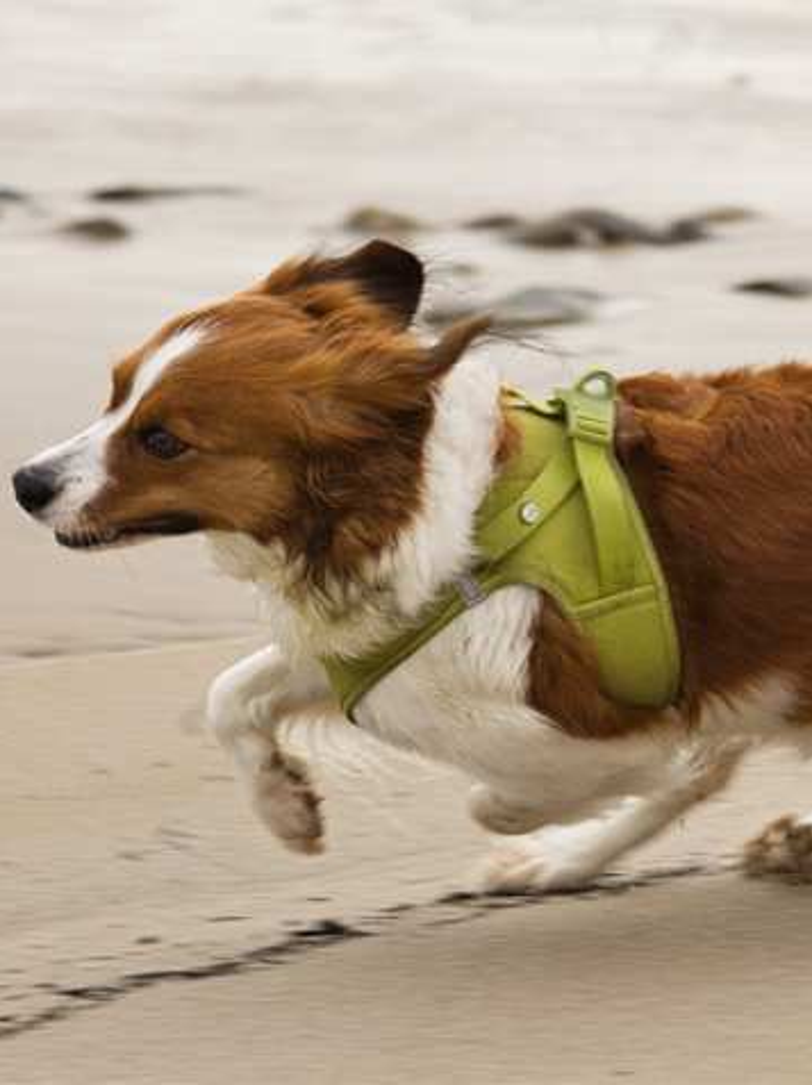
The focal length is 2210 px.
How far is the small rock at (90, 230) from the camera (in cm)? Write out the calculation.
Edges: (58, 230), (130, 229)
Actual size ≈ 32.6 cm
Size in pixels = √((130 − 58)² + (230 − 229)²) = 72 px
Depth = focal length × actual size ÷ size in pixels = 2210 × 32.6 ÷ 72 = 1000.6 cm
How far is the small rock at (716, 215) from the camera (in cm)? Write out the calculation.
Edges: (682, 218), (757, 212)
Actual size ≈ 36.4 cm
Size in pixels = √((757 − 682)² + (218 − 212)²) = 75 px
Depth = focal length × actual size ÷ size in pixels = 2210 × 36.4 ÷ 75 = 1072.6 cm
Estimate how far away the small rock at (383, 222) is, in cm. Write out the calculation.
Edges: (343, 220), (424, 226)
Actual size ≈ 38.2 cm
Size in pixels = √((424 − 343)² + (226 − 220)²) = 81 px
Depth = focal length × actual size ÷ size in pixels = 2210 × 38.2 ÷ 81 = 1042.2 cm
